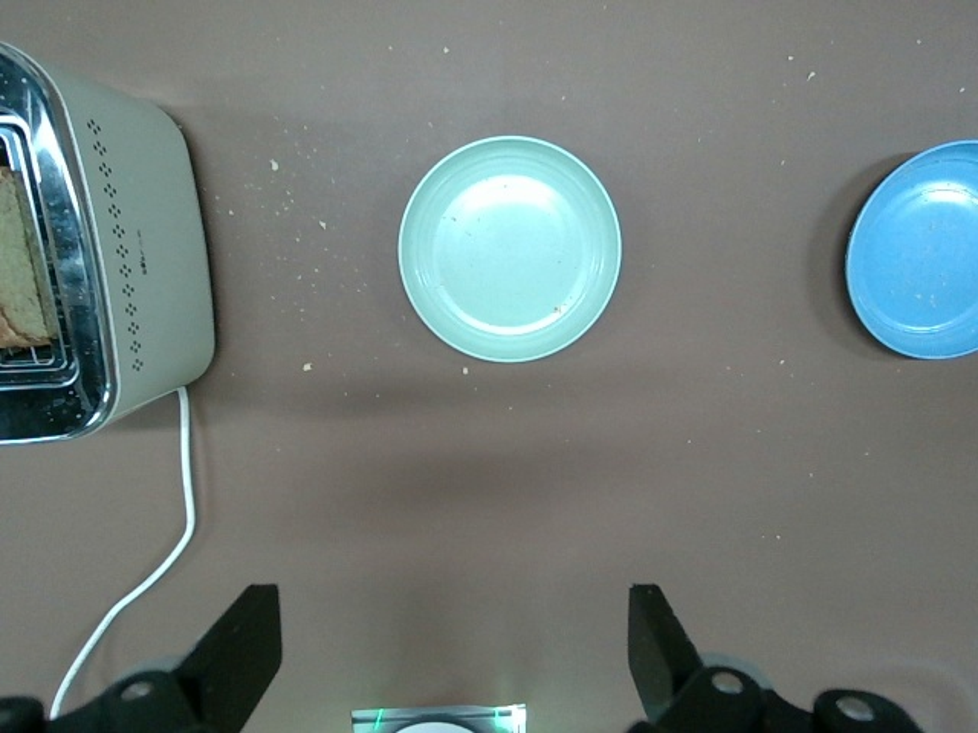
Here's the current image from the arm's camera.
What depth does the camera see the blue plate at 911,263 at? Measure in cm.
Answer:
55.4
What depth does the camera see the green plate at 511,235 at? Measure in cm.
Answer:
54.2
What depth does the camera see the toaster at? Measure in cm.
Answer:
37.9
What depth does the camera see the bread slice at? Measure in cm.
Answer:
36.0
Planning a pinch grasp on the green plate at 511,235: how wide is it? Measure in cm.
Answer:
19.9
